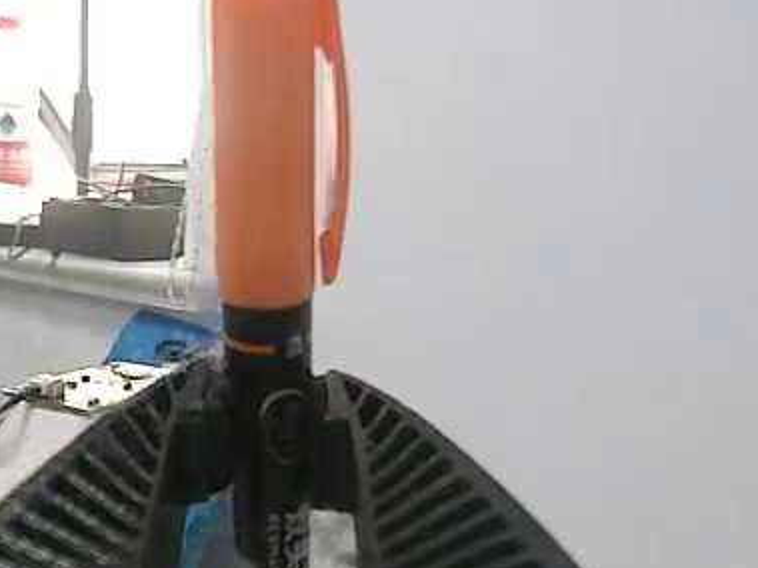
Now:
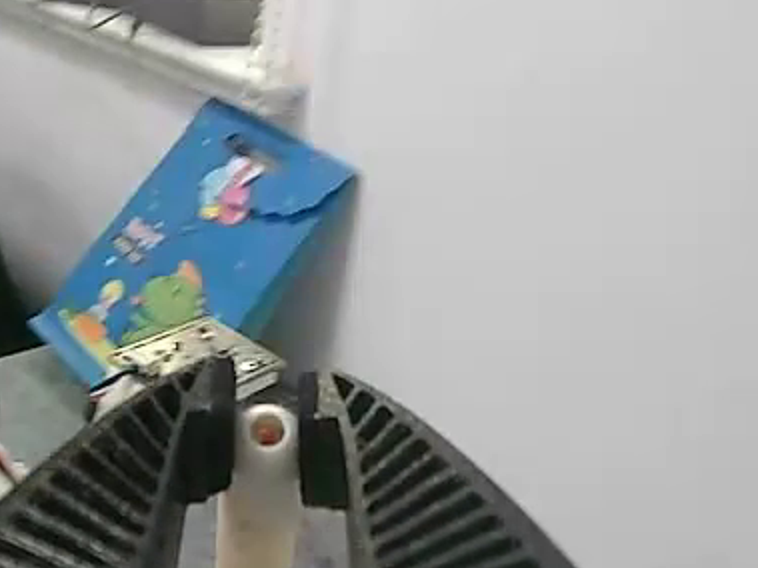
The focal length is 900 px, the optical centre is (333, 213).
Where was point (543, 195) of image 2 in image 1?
[481, 336]
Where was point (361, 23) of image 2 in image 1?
hidden
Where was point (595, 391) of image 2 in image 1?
[574, 545]
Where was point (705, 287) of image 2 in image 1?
[662, 399]
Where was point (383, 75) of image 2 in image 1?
hidden
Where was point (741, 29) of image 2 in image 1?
[637, 134]
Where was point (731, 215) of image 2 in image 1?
[670, 317]
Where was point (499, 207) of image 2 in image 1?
[440, 359]
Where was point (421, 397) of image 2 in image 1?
out of view
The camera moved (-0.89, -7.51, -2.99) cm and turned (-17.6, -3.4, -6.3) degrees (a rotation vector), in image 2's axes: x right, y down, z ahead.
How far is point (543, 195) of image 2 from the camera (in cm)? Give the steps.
In image 1: (481, 336)
Lens distortion: small
Without the rotation = (481, 336) rotated by (17.6, 3.4, 6.3) degrees = (538, 76)
Disparity in y = 76 - 195 = -119 px
Pixels from centre = 76 - 213 = -137 px
Depth = (focal length * move down - pixels from centre * move ahead) / disparity = (900 * (-7.51) - (-137) * (-2.99)) / (-119) = (-6759 - 409.63) / (-119) = -7168.63 / (-119) = 60.2 cm
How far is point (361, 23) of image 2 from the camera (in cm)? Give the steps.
In image 1: hidden, so can't triangulate
Depth ≈ 69.1 cm
